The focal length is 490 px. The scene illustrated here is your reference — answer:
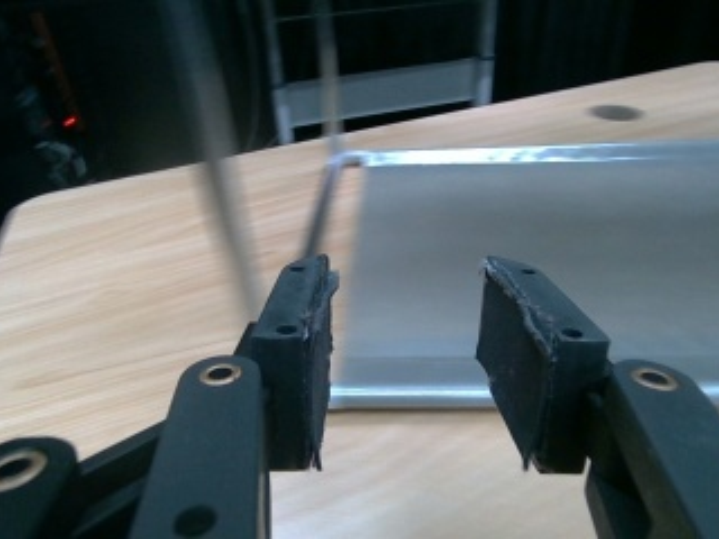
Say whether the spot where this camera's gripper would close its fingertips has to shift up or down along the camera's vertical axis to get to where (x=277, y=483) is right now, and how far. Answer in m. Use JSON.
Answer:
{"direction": "down", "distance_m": 0.075}

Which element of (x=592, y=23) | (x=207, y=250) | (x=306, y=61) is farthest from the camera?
(x=592, y=23)

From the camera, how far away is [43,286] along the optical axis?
0.995 ft

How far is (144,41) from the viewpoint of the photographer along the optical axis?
150.8cm

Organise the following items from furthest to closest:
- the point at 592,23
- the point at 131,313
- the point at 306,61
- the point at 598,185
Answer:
the point at 592,23 > the point at 306,61 > the point at 598,185 > the point at 131,313

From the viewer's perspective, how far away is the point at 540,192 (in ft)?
1.20

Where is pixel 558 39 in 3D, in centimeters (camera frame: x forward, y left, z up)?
(209.9, -86.1, 99.8)

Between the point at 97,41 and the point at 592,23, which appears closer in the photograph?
the point at 97,41

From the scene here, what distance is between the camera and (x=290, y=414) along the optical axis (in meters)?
0.08

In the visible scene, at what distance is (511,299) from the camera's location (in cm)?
9.0

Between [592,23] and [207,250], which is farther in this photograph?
[592,23]

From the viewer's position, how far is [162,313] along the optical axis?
0.900 feet

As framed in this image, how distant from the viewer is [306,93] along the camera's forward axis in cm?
156.5

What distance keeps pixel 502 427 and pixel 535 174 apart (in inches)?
9.83

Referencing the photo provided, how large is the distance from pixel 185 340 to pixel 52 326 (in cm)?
8.1

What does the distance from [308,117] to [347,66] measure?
35.2 cm

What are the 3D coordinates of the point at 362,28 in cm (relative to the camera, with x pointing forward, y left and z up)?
(176.1, -1.2, 87.5)

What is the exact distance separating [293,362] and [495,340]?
4.6cm

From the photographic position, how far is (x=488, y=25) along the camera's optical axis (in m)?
1.64

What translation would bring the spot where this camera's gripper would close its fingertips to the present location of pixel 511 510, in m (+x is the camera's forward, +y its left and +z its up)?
(0.059, -0.044, -0.078)

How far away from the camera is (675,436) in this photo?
5.7cm

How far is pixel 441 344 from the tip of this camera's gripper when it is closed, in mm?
133

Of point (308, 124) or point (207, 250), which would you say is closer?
point (207, 250)

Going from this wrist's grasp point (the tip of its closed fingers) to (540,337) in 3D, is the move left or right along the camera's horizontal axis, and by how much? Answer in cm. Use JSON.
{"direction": "right", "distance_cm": 1.9}

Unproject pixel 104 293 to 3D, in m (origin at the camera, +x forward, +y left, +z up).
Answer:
(0.294, 0.154, -0.014)

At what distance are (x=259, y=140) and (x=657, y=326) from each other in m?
1.65
